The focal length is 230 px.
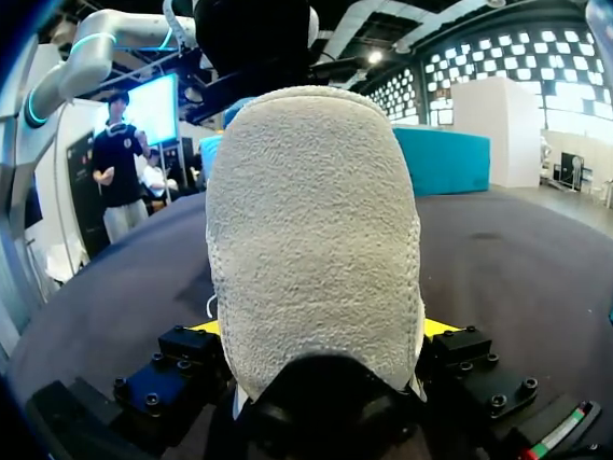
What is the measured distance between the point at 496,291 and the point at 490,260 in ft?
0.188

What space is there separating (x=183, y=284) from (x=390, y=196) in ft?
0.712

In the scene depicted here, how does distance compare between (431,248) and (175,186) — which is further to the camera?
(175,186)

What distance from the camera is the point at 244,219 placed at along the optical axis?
64 millimetres

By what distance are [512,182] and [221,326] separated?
5.433 metres

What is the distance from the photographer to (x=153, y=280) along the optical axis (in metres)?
0.217

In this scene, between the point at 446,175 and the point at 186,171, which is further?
the point at 186,171

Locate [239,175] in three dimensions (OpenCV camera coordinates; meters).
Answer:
(-0.020, -0.016, 0.065)

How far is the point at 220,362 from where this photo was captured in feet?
0.242

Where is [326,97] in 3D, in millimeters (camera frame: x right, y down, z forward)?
(6, -42, 63)

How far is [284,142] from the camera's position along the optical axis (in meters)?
0.062

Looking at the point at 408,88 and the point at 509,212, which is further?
the point at 408,88

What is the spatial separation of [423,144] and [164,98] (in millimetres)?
2122

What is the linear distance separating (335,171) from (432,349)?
0.239 ft

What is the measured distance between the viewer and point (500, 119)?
9.540ft

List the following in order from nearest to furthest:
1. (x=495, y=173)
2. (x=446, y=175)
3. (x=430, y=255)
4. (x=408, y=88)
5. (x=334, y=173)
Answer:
1. (x=334, y=173)
2. (x=430, y=255)
3. (x=446, y=175)
4. (x=495, y=173)
5. (x=408, y=88)

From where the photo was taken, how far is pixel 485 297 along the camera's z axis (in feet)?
0.421

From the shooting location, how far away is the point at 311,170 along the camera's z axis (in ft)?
0.201

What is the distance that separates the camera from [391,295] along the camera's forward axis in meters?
0.059

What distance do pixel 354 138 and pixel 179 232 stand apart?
408 mm

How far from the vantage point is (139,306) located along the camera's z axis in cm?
16.9

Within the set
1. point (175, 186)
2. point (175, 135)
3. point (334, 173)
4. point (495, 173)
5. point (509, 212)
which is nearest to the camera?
point (334, 173)

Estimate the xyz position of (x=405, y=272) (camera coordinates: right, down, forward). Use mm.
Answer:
(29, 12, 61)
